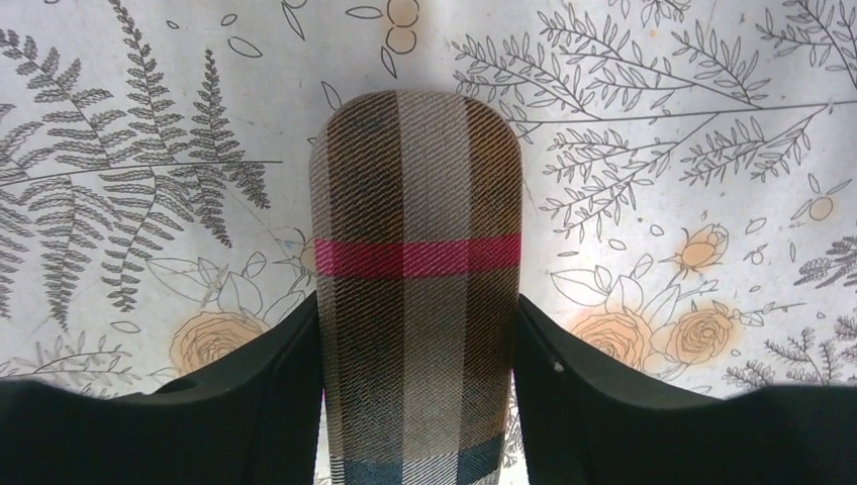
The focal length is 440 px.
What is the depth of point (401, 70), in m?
0.134
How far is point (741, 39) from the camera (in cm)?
14.0
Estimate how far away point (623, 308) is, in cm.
17.0
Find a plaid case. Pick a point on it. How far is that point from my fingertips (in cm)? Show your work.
Where the fingertips would meet: pixel (424, 301), depth ≈ 14.9 cm
Plaid case: pixel (414, 171), depth ≈ 11.1 cm
Ahead = object depth - fingertip depth = 11.1 - 14.9 = -3.8 cm
Right of the fingertips ≈ -0.2 cm
Down from the fingertips ≈ -3.8 cm
Straight-line distance = √(ahead² + right² + down²) = √((-3.8)² + (-0.2)² + (-3.8)²) = 5.4 cm
